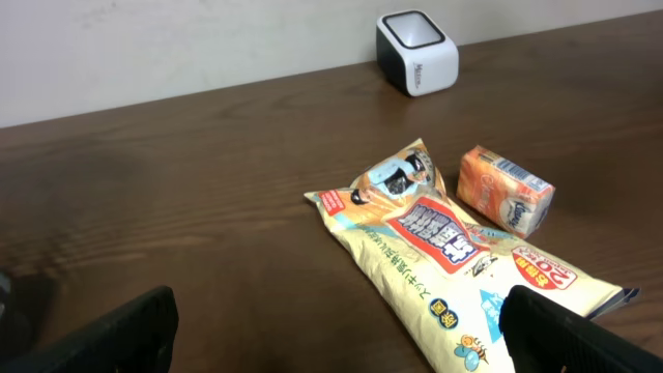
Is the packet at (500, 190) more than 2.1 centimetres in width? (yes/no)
Yes
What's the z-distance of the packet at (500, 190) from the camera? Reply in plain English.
The z-distance from the camera to the packet at (500, 190) is 27.6 centimetres.
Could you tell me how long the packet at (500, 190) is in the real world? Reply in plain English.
The longest visible dimension of the packet at (500, 190) is 7.7 centimetres.
